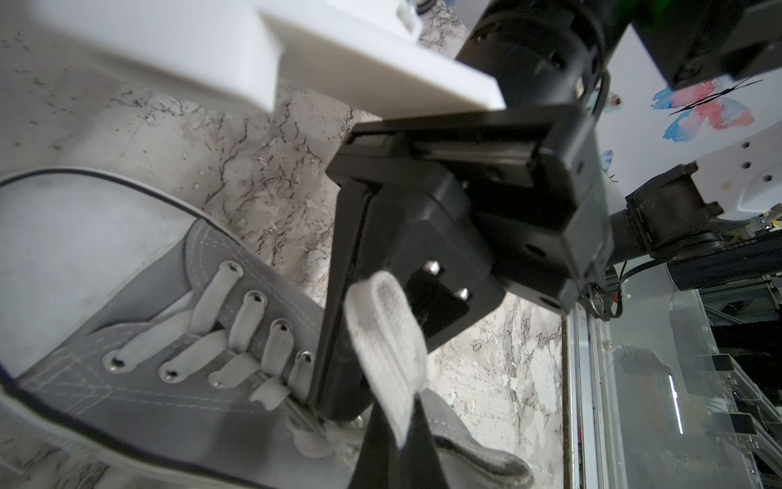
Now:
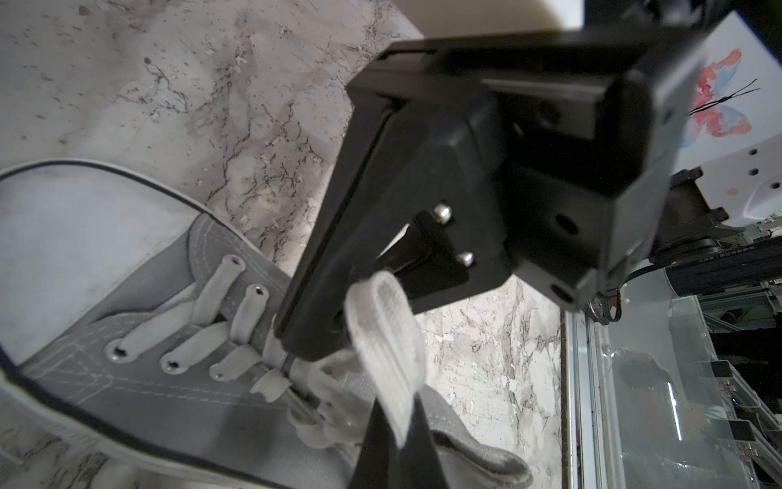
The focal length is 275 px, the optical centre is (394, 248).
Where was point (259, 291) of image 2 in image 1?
[257, 298]
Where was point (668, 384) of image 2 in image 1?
[670, 377]
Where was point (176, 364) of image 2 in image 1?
[175, 373]
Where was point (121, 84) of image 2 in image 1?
[114, 87]
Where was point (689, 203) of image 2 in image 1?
[686, 197]
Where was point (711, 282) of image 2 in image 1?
[713, 275]
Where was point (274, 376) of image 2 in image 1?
[273, 384]
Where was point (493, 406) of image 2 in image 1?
[494, 404]
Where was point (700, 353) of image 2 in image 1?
[701, 347]
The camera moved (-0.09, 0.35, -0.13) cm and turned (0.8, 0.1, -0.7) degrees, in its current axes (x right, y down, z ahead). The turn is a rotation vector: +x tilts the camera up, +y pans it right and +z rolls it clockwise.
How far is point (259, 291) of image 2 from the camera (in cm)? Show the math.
Same point in image 1: (257, 298)
Lens distortion: small
Without the rotation = (257, 298) rotated by (-0.8, -0.1, 0.7) degrees = (255, 300)
Shift in y = 300 - 291 = 9 px, too small to triangulate
Depth by eye ~ 11.8 cm
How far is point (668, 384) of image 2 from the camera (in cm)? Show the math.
Same point in image 1: (670, 377)
Lens distortion: small, but non-square pixels can throw off triangulation
Depth by eye ~ 42.8 cm
